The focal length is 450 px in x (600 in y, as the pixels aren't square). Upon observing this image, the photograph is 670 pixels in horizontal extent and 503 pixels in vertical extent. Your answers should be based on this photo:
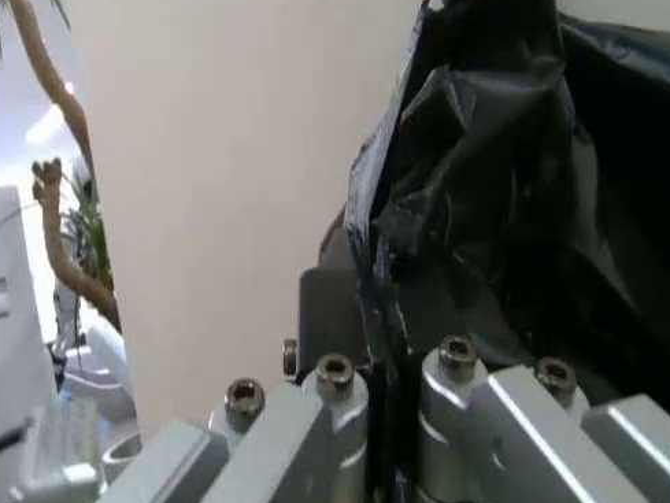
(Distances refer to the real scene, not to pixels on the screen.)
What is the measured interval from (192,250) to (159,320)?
100 mm

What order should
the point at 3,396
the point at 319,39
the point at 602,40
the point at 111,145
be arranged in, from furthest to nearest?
the point at 3,396
the point at 111,145
the point at 319,39
the point at 602,40

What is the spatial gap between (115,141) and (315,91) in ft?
1.066

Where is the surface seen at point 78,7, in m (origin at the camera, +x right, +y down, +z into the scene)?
(-0.372, -0.266, 0.620)

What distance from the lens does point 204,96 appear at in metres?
0.496

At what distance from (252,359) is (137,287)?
207 mm

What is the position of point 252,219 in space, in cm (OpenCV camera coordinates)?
(-8.8, -2.6, 47.5)

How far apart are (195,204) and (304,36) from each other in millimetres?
201

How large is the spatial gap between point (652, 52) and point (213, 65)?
1.295 feet

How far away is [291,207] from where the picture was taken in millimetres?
447

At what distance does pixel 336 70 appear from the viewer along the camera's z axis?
1.338ft

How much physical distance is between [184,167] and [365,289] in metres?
0.455

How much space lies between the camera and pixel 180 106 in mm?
519

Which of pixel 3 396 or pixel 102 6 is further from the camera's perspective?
pixel 3 396

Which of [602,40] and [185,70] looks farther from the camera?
[185,70]

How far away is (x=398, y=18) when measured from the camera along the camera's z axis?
1.225 feet

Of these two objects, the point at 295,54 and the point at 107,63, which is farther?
the point at 107,63

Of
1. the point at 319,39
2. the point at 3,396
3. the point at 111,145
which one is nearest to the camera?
the point at 319,39

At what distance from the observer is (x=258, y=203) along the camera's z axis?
0.469 metres

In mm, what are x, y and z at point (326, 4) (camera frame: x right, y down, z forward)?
(-8, -169, 407)

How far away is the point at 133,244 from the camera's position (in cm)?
58.5

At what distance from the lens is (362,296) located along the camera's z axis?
11.5 cm

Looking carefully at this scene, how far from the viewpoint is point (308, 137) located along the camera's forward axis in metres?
0.429
